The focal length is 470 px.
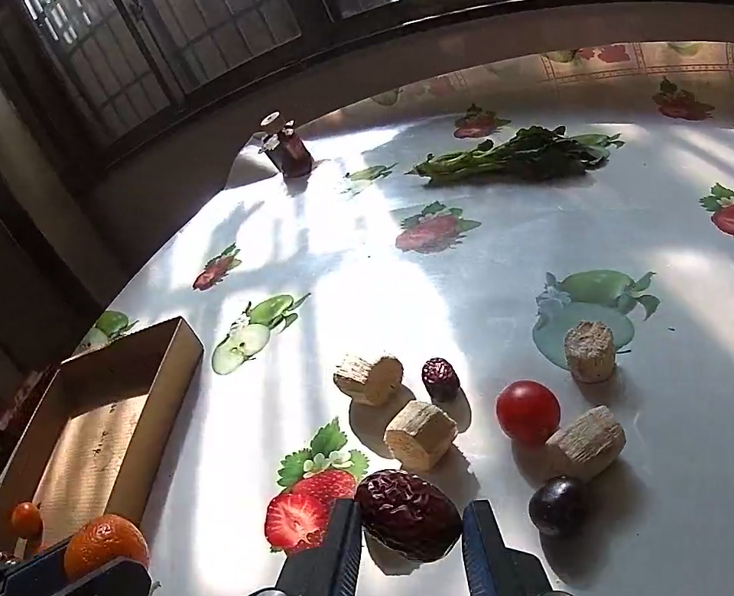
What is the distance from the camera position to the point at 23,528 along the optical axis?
29.0cm

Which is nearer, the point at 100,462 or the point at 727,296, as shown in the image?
the point at 727,296

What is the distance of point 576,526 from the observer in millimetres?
168

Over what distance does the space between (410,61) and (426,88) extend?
0.671 metres

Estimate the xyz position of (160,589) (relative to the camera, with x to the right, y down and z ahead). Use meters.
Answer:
(-0.130, 0.166, 0.222)

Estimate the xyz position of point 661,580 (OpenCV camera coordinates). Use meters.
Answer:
(0.117, 0.107, 0.133)

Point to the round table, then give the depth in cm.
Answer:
[682, 338], 21.8 cm

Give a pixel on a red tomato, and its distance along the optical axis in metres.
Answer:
[527,410], 0.201 metres

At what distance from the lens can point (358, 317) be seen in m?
0.344

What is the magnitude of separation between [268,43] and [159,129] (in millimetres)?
561

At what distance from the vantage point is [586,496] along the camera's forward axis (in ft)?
0.538

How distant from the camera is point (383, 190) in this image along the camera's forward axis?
515mm

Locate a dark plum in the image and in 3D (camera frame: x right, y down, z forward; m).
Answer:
(557, 506), at (0.075, 0.080, 0.161)

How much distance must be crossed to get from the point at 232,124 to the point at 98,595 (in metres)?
1.604

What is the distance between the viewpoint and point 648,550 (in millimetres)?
145

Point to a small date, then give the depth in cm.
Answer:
(441, 378), 24.5 cm

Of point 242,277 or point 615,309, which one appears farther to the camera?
point 242,277

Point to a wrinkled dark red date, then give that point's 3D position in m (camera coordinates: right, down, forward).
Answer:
(408, 525), at (0.010, 0.056, 0.106)

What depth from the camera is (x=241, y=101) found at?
143.7 centimetres

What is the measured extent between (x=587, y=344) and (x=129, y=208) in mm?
2088

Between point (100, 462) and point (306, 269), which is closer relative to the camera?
point (100, 462)

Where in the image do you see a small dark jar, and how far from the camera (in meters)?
(292,150), 0.695 meters

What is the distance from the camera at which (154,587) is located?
224 millimetres
